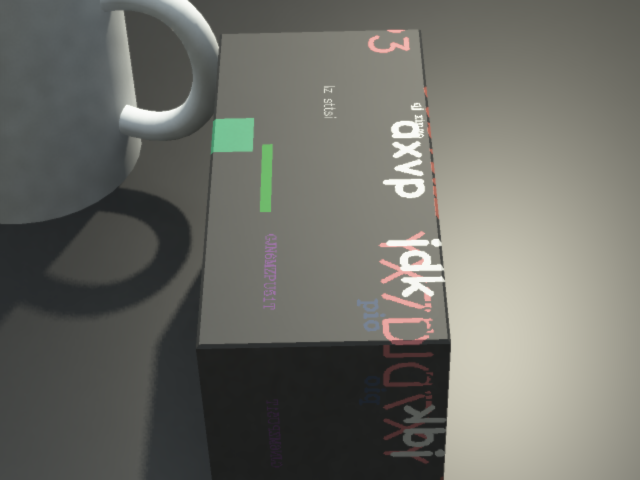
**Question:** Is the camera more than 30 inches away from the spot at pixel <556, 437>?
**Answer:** no

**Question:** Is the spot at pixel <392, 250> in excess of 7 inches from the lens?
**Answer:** yes

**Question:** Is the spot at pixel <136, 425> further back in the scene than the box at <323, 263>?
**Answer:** yes

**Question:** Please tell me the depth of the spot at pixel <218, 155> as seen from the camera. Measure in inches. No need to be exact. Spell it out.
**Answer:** sixteen inches

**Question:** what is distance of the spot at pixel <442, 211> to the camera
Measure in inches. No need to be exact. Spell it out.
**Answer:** nineteen inches

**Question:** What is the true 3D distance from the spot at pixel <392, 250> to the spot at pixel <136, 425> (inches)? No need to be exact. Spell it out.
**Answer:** four inches

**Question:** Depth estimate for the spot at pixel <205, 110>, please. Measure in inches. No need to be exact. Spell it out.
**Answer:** nineteen inches

